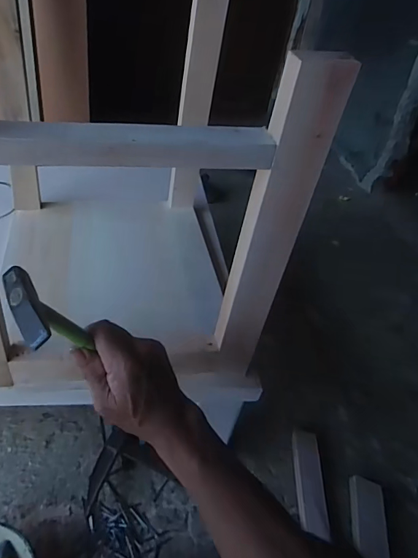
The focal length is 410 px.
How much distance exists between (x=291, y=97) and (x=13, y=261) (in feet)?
1.958

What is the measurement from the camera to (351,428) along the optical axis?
1.063m

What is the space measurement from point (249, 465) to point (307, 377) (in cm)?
25.8

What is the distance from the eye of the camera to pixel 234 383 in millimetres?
678

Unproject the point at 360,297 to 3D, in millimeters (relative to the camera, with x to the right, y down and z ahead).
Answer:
(476, 38, 1446)

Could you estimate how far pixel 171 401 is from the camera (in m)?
0.431

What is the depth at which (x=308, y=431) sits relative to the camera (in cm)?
101.4

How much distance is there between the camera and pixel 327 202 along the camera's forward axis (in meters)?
1.715

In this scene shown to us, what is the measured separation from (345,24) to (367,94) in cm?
33.3

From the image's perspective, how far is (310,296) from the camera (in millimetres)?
1137

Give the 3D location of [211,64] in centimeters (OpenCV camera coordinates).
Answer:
(0.2, -38.6, 68.9)

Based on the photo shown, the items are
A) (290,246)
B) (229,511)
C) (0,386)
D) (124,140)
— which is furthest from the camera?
(0,386)

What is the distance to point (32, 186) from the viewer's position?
789mm

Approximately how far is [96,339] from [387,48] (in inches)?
66.88

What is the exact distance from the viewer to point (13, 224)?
31.35 inches

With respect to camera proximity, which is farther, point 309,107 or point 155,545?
point 155,545

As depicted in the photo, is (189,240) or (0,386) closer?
(0,386)

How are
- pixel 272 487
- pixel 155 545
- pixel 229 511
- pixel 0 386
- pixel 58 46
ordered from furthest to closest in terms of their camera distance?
pixel 58 46 > pixel 272 487 > pixel 155 545 > pixel 0 386 > pixel 229 511

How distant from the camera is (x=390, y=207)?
180.4 cm

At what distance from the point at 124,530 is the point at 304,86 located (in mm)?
822

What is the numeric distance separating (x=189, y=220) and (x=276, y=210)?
1.547 ft

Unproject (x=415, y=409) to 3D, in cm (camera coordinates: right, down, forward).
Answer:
(47.8, 29.2, 112.4)

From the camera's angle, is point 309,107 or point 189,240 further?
point 189,240
